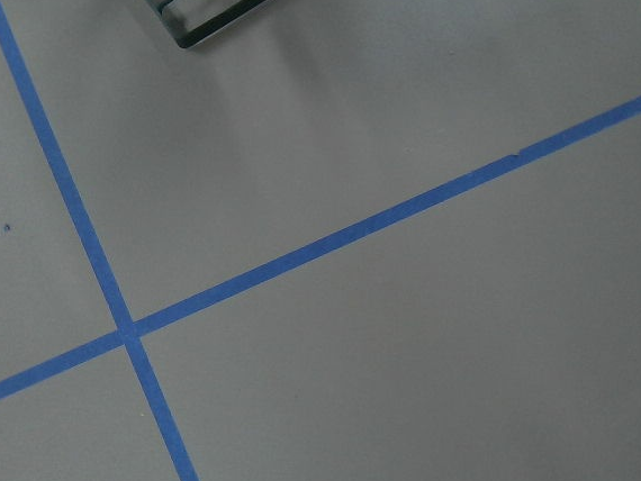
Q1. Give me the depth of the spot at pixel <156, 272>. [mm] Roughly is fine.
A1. The depth is 330 mm.

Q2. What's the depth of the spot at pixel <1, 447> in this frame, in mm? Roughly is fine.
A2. 320 mm from the camera.

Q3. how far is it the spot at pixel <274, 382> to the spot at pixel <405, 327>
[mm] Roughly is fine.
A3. I get 89 mm.

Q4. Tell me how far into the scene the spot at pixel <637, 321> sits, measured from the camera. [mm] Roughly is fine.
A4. It's roughly 337 mm from the lens.

